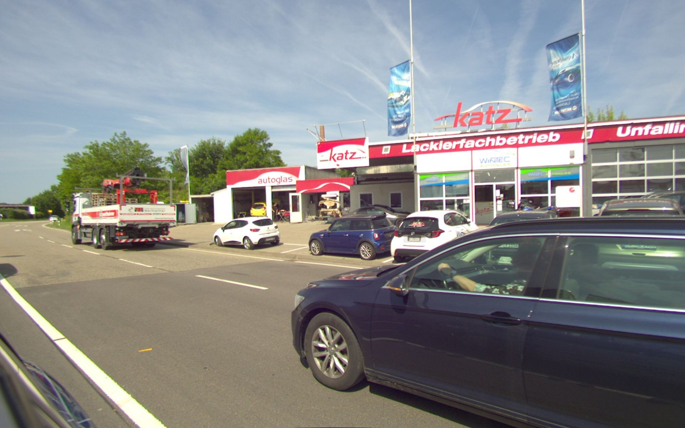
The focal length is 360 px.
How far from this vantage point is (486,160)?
1749 cm

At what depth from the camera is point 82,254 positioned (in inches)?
632

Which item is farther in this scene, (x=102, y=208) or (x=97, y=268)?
(x=102, y=208)

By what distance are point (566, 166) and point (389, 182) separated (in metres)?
12.7

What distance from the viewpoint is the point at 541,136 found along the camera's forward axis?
1670 centimetres

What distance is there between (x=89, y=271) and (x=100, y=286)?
331cm

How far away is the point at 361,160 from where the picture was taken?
19.4m

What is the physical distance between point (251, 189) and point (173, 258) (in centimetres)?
1954

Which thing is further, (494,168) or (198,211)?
(198,211)

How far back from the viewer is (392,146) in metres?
18.9

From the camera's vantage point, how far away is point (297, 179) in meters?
31.3

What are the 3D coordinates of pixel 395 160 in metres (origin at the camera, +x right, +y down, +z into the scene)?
(3.82, -3.34, 23.28)

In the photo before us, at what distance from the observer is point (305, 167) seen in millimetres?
31541

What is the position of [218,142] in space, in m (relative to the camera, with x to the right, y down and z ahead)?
(-15.80, -9.09, 47.59)

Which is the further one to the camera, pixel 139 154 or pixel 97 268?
pixel 139 154

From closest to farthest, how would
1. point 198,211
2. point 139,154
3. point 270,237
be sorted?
1. point 270,237
2. point 198,211
3. point 139,154

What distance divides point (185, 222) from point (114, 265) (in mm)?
5119

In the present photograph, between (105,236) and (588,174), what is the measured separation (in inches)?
899

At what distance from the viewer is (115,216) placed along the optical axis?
52.6 feet

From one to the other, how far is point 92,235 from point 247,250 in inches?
386

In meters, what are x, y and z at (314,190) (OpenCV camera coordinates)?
(-1.88, -1.74, 28.92)

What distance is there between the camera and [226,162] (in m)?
44.7

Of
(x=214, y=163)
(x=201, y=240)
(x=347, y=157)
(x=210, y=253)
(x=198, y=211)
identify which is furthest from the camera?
(x=214, y=163)
